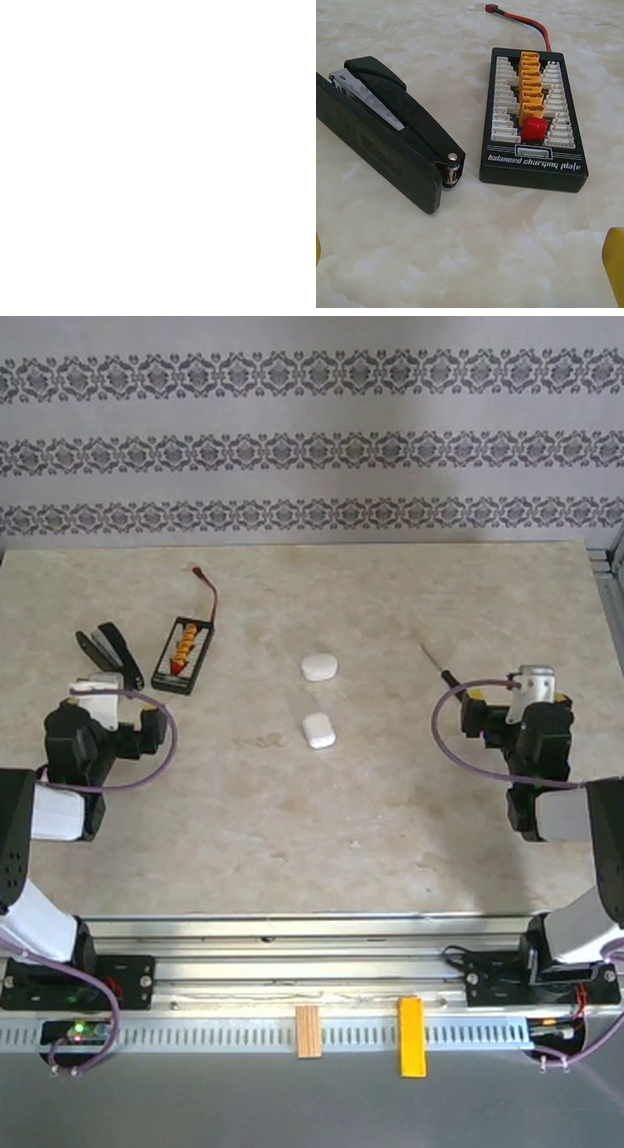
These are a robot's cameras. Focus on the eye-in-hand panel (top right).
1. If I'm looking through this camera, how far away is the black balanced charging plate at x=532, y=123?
19.4 centimeters.
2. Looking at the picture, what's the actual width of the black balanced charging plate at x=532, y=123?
6.7 centimeters.
